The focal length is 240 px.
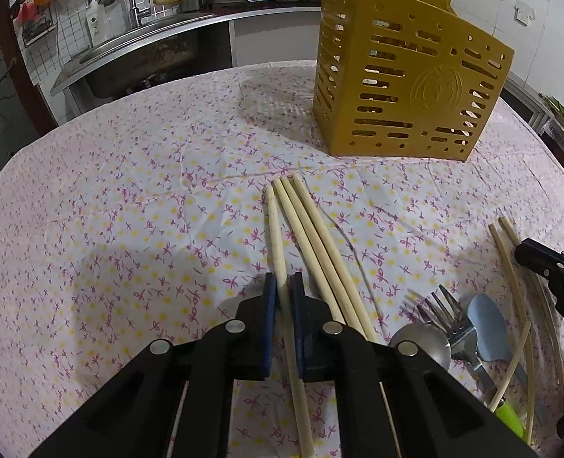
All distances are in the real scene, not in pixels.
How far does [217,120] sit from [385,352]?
212 millimetres

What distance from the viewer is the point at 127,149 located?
181 millimetres

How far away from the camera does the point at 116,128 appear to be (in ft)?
0.667

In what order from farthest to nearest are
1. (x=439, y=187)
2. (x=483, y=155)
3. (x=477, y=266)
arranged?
(x=483, y=155), (x=439, y=187), (x=477, y=266)

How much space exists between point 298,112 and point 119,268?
0.195m

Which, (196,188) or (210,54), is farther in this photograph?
(210,54)

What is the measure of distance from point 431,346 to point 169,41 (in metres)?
0.941

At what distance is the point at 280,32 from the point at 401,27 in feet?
3.270

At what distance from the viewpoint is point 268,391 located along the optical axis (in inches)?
3.85

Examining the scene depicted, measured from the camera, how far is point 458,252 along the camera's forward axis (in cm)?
13.5

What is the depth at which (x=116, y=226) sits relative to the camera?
14.1cm

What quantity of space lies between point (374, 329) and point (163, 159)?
0.188m

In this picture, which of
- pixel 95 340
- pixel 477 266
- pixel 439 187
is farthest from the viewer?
pixel 439 187

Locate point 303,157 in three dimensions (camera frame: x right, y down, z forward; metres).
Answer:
(0.016, -0.053, 0.175)

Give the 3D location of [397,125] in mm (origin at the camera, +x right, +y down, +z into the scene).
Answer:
(87, -77, 157)

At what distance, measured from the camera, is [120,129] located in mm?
201

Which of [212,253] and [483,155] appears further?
[483,155]

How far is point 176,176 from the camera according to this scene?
0.534ft

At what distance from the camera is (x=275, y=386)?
3.91 inches

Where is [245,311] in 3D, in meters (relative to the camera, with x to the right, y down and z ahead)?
(-0.014, 0.031, 0.088)

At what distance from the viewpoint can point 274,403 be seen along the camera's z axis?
0.310 ft

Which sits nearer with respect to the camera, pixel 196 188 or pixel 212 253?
pixel 212 253

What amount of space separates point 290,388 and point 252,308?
0.049 metres
